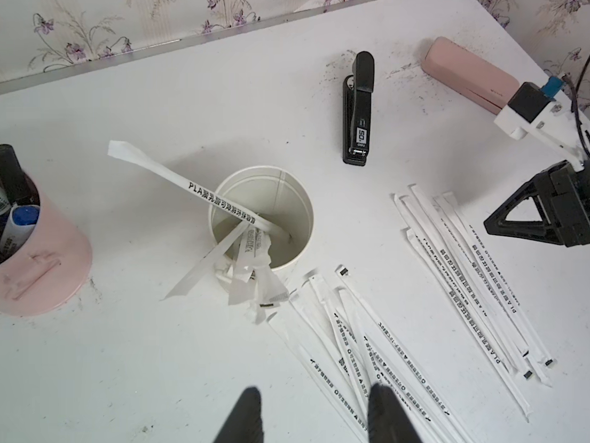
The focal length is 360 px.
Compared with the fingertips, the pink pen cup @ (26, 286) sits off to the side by 237 millimetres left.
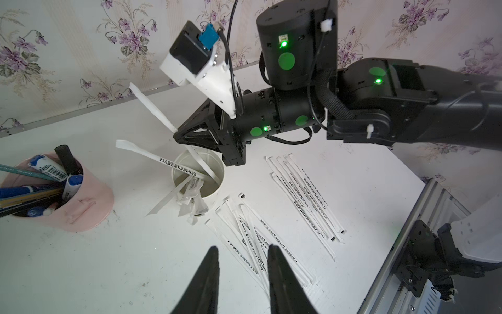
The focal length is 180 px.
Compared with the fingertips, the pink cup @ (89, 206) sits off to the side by 256 millimetres left.
